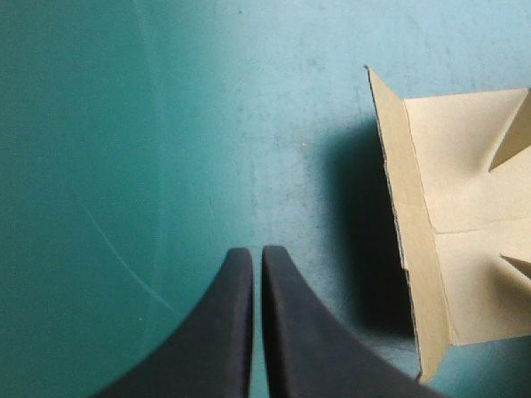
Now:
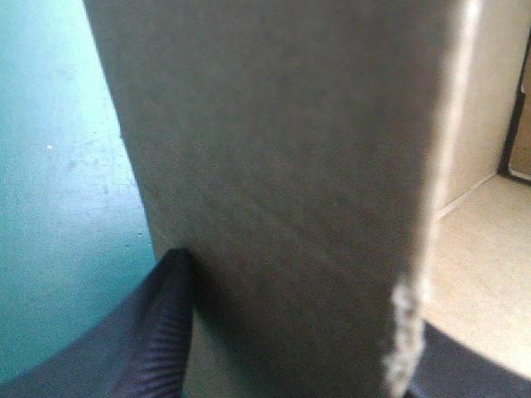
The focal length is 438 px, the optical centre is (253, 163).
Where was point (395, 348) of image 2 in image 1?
moved
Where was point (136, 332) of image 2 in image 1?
on the gripper
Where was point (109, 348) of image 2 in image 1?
on the gripper
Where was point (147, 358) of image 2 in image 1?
on the gripper
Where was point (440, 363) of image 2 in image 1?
on the gripper
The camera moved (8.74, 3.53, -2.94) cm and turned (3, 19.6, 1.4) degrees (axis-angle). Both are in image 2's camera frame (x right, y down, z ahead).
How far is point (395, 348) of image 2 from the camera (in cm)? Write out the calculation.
Same point in image 1: it moved, so can't triangulate
Depth by eye: about 6.2 cm
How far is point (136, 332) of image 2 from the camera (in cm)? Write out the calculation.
Same point in image 1: it moves with the camera, so can't triangulate
Depth by eye: about 7.7 cm
